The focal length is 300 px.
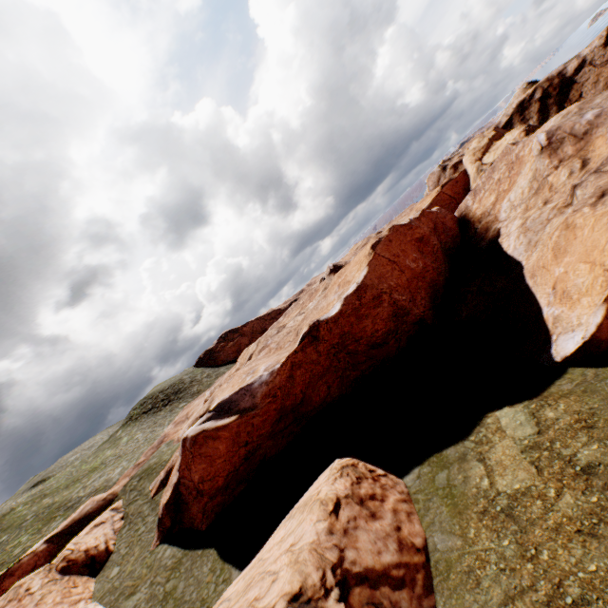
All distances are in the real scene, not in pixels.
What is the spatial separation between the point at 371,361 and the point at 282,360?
7930 millimetres

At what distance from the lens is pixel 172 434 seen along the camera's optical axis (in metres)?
38.2

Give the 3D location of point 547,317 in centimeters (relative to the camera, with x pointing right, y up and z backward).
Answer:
(1355, -77, -1691)

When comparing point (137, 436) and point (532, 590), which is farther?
point (137, 436)

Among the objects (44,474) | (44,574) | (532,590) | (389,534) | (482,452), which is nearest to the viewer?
(532,590)

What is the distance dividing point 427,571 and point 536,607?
3.15m

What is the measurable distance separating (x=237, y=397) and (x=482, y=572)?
15.4 meters

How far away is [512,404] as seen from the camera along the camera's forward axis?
14.7 m

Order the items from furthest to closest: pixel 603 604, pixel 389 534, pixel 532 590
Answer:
pixel 389 534 → pixel 532 590 → pixel 603 604

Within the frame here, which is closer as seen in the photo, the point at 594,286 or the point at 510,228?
the point at 594,286

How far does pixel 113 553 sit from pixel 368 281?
1074 inches

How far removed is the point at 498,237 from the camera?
1092 inches

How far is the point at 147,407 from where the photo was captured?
187 feet

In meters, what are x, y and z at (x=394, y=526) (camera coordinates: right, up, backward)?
(3.52, -8.64, -11.79)

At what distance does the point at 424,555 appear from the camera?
428 inches

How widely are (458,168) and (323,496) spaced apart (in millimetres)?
66105

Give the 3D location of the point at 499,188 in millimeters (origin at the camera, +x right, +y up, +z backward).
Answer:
(20610, 12186, -32094)

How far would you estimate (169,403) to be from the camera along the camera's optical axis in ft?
177

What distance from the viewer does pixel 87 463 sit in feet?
158

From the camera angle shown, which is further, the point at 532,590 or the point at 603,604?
the point at 532,590

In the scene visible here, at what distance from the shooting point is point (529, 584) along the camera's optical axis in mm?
8719

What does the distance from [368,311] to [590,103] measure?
24304 millimetres

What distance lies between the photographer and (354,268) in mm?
26500
